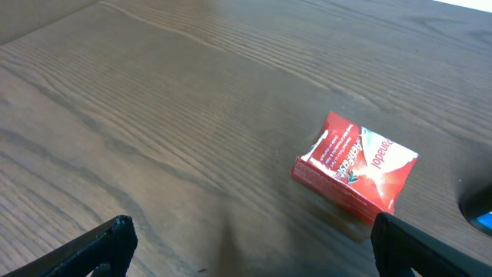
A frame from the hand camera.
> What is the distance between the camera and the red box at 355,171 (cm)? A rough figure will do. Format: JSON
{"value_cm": 20}
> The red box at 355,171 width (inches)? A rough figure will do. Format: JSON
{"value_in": 3}
